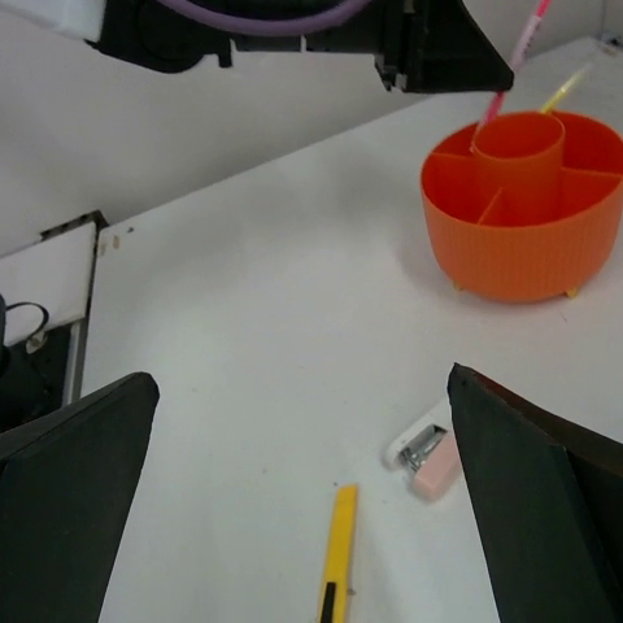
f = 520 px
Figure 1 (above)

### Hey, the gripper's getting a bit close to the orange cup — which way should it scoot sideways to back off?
left

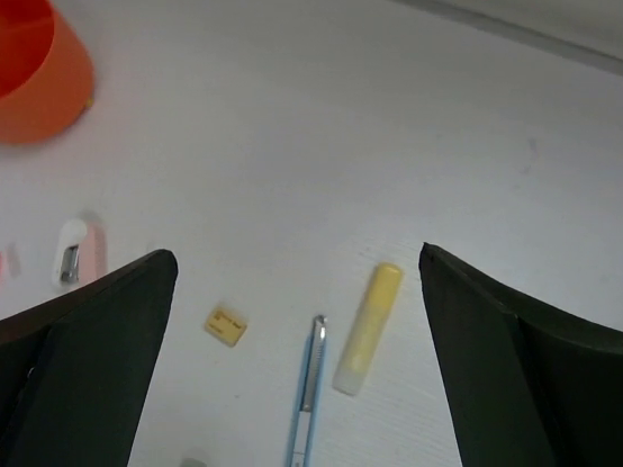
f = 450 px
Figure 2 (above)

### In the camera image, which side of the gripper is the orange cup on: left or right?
left

